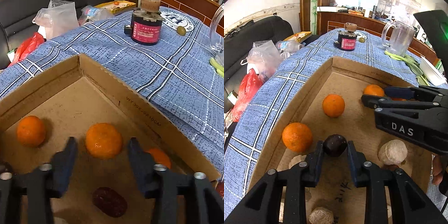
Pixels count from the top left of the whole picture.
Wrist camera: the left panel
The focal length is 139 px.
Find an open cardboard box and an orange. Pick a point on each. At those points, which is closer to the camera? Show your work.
Open cardboard box: at (49, 84), depth ≈ 16.1 cm
Orange: at (104, 144), depth ≈ 11.4 cm
Compare the depths: 11.4 < 16.1
Closer to the camera: orange
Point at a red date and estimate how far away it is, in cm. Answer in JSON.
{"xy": [110, 201], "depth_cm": 9.0}
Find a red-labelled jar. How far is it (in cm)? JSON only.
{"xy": [146, 25], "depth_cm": 20.1}
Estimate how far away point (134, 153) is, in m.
0.09
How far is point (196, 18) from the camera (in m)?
0.31
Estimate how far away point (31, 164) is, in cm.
12.4
